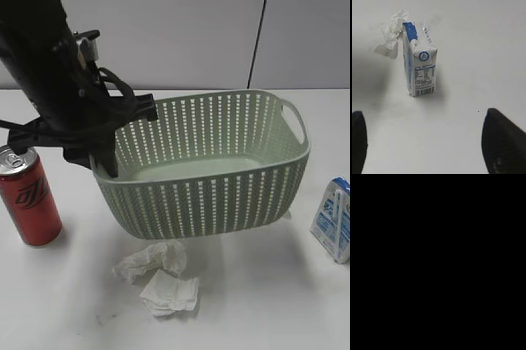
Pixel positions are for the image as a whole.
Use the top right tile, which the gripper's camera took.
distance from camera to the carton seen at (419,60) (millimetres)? 320 millimetres
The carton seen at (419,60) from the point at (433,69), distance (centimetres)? 3.1 centimetres
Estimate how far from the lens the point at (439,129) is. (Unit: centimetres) 36.0 centimetres
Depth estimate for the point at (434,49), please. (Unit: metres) 0.319 metres
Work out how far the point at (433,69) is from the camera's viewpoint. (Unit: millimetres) 344 millimetres
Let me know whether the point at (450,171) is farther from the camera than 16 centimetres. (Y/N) Y
